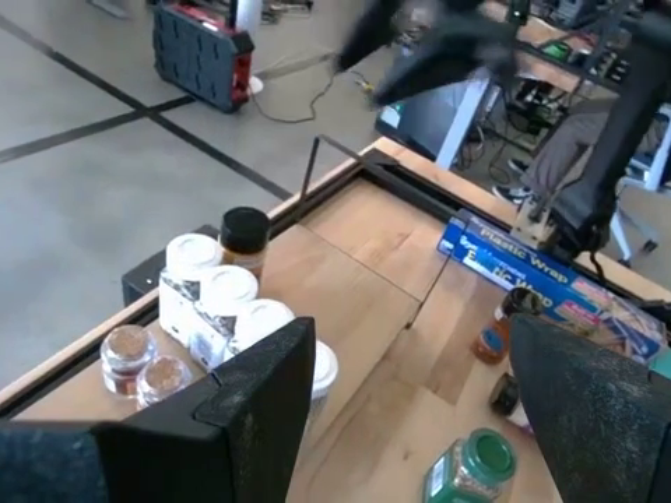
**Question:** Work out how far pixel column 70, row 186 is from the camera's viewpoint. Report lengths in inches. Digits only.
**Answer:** 73.9

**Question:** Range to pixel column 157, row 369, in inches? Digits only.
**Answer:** 14.0

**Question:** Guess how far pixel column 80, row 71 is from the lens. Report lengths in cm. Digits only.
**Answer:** 256.8

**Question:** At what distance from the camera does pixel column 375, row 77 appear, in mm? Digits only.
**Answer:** 3574

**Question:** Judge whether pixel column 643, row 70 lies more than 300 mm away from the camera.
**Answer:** yes

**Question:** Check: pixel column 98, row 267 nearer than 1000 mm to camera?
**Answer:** no

